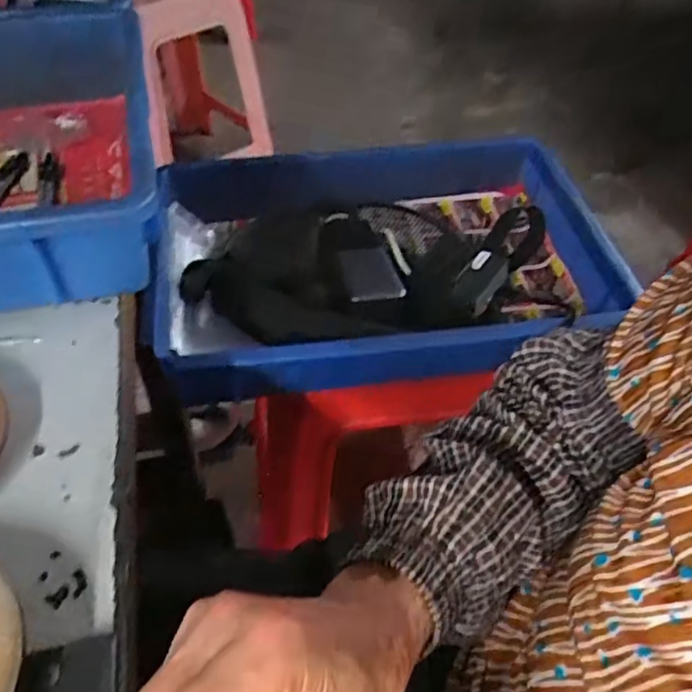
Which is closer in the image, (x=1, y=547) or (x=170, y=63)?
(x=1, y=547)

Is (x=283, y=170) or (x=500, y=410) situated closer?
(x=500, y=410)

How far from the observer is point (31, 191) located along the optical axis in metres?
0.488

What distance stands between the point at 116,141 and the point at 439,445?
1.187 feet

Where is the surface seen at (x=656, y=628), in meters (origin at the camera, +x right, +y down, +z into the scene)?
(0.111, 0.101, 0.231)

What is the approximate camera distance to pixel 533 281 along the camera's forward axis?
2.218ft

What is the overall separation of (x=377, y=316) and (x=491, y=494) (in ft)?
0.929

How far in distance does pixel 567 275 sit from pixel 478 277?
112 mm

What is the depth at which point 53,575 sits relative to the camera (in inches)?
11.52

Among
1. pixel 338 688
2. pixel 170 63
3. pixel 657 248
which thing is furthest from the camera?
pixel 170 63

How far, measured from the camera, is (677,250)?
1.493 meters

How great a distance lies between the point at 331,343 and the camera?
1.704 feet

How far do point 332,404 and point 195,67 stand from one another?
5.302ft

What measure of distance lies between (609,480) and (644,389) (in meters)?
0.068

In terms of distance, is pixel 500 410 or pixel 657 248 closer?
pixel 500 410

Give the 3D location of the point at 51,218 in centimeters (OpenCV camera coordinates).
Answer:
(-15.7, -6.8, 34.3)

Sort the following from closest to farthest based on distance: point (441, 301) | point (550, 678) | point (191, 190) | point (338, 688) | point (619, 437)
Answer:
point (338, 688) < point (550, 678) < point (619, 437) < point (441, 301) < point (191, 190)

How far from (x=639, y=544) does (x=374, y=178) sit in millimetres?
572

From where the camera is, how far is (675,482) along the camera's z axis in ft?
0.762

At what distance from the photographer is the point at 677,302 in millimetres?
288

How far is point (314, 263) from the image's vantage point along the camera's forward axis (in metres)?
0.646

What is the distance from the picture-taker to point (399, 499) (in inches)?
12.30

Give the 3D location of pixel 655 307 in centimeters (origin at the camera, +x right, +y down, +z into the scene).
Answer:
(14.8, -1.8, 30.8)
